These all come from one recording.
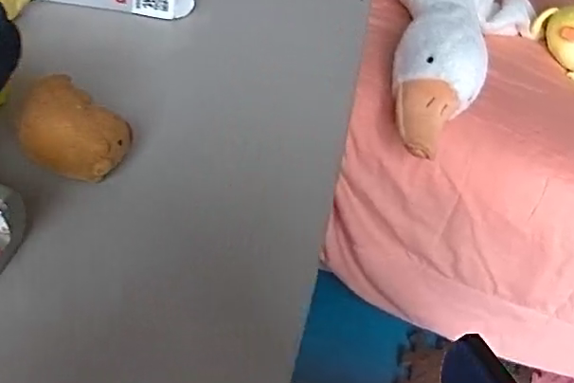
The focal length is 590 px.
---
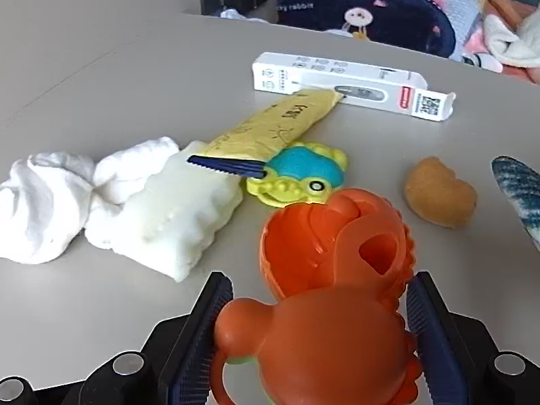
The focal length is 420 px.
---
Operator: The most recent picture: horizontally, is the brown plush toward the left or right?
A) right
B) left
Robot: A)
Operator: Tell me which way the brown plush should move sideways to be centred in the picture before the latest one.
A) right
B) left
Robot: A)
